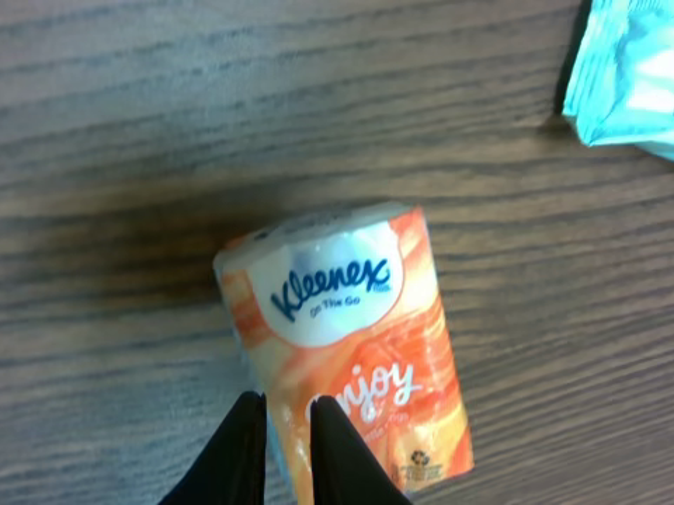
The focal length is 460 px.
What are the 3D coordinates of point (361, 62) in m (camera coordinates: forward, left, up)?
(0.125, -0.006, 0.052)

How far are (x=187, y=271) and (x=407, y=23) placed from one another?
0.09 meters

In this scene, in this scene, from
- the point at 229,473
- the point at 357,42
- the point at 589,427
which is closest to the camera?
the point at 229,473

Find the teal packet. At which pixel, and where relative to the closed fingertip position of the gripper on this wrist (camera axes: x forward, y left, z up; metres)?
[671, 77], offset (0.034, -0.098, 0.081)

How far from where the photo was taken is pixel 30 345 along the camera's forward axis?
0.11 meters

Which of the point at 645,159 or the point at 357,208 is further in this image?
the point at 645,159

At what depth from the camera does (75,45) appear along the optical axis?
4.06 inches

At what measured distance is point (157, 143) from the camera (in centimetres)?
11.2

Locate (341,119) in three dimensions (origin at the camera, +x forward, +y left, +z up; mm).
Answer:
(126, -1, 36)

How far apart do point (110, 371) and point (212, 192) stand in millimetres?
56

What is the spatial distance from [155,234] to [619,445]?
179mm

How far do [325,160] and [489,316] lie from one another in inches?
2.89

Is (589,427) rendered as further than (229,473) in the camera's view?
Yes

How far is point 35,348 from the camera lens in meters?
0.11

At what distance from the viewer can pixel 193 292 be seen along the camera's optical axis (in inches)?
4.77

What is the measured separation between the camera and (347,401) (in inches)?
4.36

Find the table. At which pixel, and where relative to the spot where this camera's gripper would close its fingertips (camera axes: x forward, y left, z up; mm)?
[16,211], offset (10, 70, 45)

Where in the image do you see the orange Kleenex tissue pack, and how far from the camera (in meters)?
[343, 330], 0.106 meters

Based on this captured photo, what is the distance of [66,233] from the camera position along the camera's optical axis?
0.358 feet

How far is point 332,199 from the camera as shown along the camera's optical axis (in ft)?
0.42
